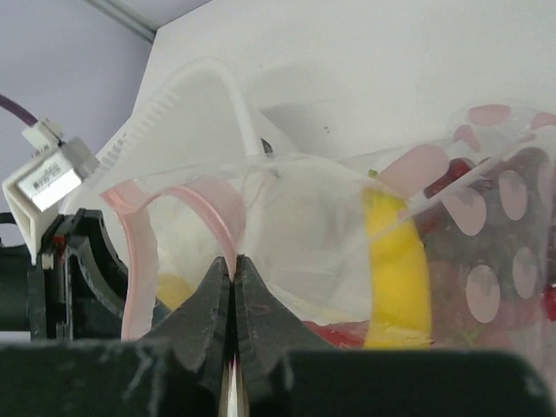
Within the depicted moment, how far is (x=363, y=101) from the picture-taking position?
0.485 meters

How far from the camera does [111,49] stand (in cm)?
85.2

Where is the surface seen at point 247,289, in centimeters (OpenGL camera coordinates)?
(-0.8, -2.1, -11.1)

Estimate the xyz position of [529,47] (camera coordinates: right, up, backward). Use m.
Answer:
(0.212, 0.136, -0.391)

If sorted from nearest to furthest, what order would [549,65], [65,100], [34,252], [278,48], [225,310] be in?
1. [225,310]
2. [34,252]
3. [549,65]
4. [278,48]
5. [65,100]

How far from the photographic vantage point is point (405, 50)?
47.3 cm

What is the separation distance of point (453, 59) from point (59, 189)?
37.5 centimetres

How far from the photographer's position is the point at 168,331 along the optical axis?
83 millimetres

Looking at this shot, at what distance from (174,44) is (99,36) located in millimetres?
155

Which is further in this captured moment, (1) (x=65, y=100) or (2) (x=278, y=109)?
(1) (x=65, y=100)

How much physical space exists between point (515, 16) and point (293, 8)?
1.009 ft

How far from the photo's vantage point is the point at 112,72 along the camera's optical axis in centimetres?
85.1

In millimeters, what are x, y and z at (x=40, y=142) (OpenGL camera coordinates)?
(-142, 39, -248)

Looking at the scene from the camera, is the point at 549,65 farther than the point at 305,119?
No

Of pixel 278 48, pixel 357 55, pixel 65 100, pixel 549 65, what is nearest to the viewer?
pixel 549 65

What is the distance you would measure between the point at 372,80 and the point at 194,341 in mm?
455

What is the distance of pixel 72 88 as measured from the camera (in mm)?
789

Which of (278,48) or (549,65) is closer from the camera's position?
(549,65)

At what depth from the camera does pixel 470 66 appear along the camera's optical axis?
0.420 meters

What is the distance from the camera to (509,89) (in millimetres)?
389

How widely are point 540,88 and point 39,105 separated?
2.442 ft

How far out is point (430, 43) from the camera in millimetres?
455

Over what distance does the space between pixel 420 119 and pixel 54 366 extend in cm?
44.1
